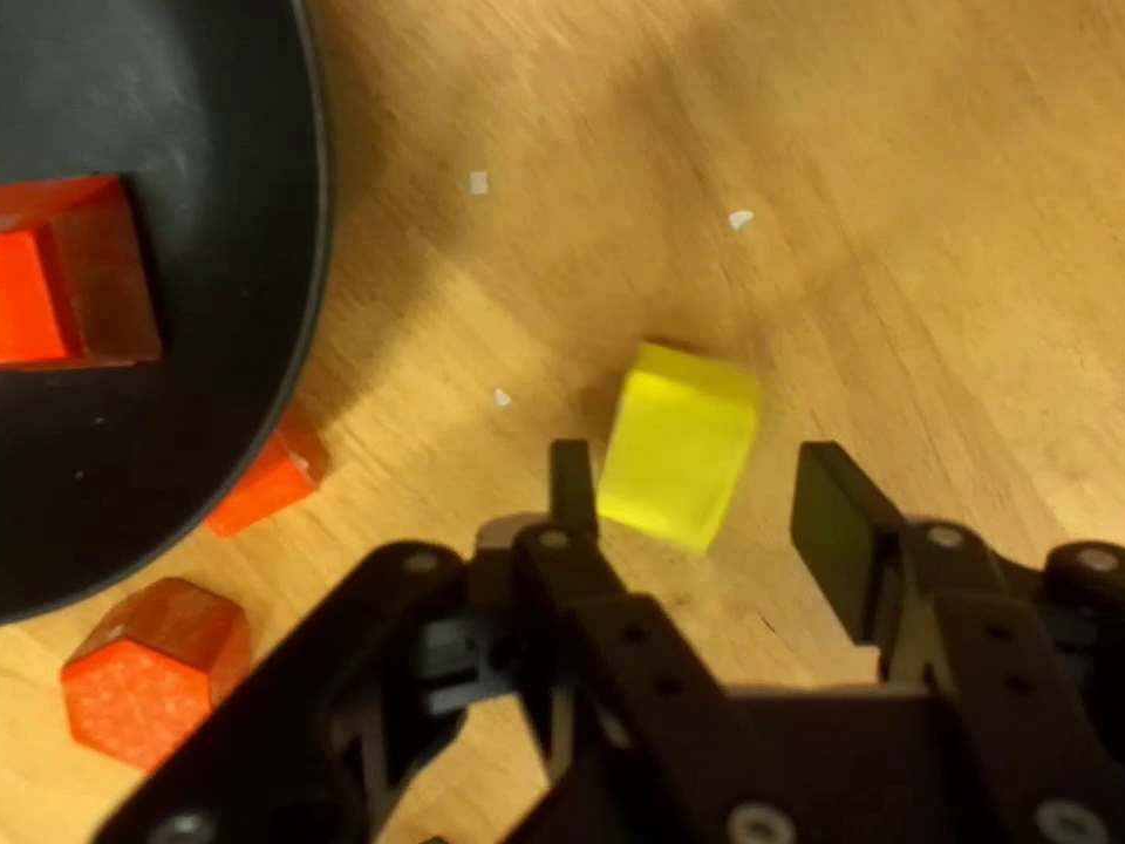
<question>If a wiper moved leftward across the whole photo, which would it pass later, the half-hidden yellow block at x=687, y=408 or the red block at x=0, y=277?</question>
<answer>the red block</answer>
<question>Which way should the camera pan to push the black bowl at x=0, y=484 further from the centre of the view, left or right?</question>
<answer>right</answer>
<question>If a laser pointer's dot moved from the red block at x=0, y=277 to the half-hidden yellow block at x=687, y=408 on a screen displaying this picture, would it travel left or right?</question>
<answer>right</answer>
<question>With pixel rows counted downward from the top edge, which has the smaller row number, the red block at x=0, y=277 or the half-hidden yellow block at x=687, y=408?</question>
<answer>the red block</answer>
